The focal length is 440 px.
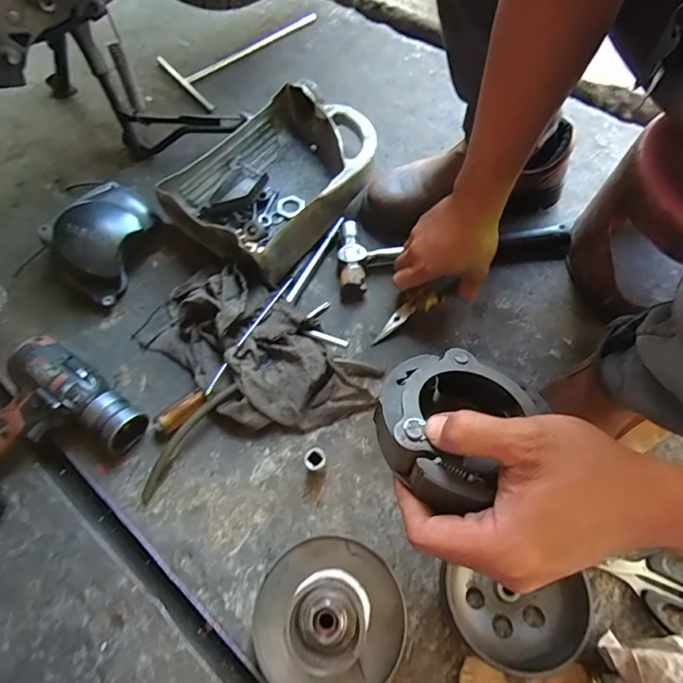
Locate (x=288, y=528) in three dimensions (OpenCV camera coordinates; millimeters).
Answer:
(-55, 195, 459)

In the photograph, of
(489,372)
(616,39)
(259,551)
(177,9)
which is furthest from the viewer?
(177,9)

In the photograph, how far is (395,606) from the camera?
1.316 ft

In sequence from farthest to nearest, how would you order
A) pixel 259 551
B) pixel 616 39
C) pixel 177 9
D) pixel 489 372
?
1. pixel 177 9
2. pixel 259 551
3. pixel 616 39
4. pixel 489 372

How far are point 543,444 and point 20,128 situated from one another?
965 mm

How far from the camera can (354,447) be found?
0.496 metres

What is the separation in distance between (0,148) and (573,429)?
0.961 meters

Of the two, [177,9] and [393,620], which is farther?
[177,9]

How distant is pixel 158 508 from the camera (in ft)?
1.549

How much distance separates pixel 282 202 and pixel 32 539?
525 mm

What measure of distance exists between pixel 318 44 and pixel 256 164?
1.079ft

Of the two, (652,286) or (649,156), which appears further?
(652,286)

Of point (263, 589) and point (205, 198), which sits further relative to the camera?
point (205, 198)

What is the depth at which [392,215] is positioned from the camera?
0.606 metres

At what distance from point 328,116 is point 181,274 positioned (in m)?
0.329

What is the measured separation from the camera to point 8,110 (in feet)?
2.593

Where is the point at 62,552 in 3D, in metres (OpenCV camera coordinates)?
(-0.292, 0.222, 0.463)

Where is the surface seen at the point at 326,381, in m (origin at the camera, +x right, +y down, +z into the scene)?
(-0.018, 0.047, 0.517)

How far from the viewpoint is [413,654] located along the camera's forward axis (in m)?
0.406

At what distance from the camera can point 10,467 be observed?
0.501 m

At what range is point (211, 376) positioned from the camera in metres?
0.512

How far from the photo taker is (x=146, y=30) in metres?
0.920

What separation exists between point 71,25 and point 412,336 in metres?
0.608
